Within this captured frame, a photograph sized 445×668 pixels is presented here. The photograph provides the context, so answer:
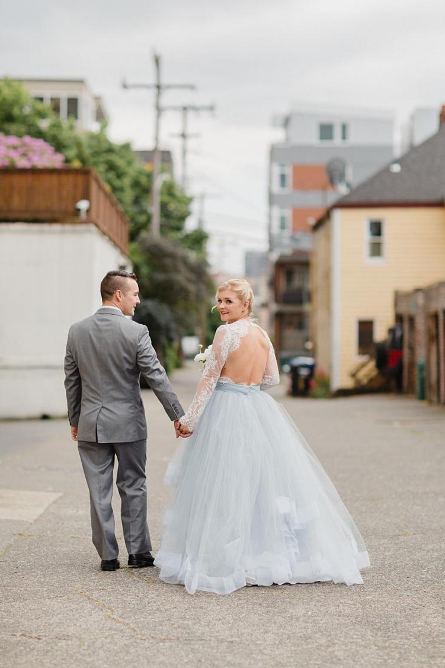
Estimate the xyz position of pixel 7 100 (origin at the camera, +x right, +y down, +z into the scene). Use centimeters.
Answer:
(-826, -899, 3920)

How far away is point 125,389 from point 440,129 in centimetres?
3213

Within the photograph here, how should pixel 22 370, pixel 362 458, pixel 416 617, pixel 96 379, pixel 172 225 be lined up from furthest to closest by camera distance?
pixel 172 225 > pixel 22 370 > pixel 362 458 > pixel 96 379 > pixel 416 617

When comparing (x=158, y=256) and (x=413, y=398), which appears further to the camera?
(x=158, y=256)

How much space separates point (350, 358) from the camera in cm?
3450

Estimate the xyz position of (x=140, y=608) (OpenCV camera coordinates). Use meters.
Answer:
(-0.45, 1.50, 5.55)

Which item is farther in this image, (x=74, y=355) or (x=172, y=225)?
(x=172, y=225)

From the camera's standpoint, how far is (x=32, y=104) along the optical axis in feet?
131

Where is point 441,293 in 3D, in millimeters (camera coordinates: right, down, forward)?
(4736, -870, 21978)

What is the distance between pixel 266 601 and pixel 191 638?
843mm

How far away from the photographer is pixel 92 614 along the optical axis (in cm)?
542

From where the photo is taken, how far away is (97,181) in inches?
772

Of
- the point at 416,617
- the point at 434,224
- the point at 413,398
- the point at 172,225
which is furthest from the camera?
the point at 172,225

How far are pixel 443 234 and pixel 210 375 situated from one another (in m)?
28.7

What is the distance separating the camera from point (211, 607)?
18.4 ft

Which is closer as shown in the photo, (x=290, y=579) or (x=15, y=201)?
(x=290, y=579)

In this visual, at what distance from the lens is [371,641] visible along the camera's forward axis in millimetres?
4953

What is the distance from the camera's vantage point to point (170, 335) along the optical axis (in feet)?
118

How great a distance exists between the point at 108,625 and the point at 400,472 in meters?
7.06

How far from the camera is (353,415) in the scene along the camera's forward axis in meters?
21.3

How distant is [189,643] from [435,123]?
48.6 m

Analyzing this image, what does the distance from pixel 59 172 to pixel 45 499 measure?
1032 centimetres

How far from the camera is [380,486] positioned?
1059cm
